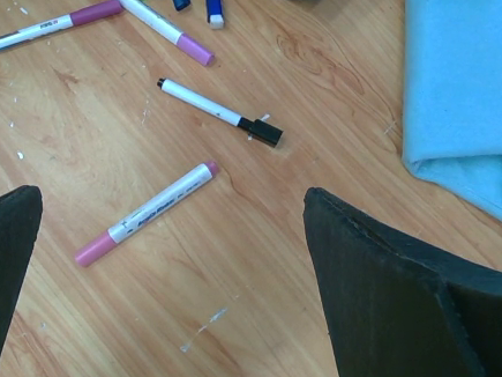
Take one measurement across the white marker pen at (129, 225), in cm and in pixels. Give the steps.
True size ≈ 12.3 cm
Edges: (77, 262), (216, 164)
Size in pixels = √((216 − 77)² + (262 − 164)²) = 170 px
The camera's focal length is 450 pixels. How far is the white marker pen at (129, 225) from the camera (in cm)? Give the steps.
Distance = focal length × true size / size in pixels = 450 × 12.3 / 170 = 32.6 cm
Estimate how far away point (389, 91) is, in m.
0.358
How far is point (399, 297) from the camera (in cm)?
8.4
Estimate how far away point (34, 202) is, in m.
0.150
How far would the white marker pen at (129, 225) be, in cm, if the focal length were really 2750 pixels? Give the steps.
Distance = focal length × true size / size in pixels = 2750 × 12.3 / 170 = 199.0 cm
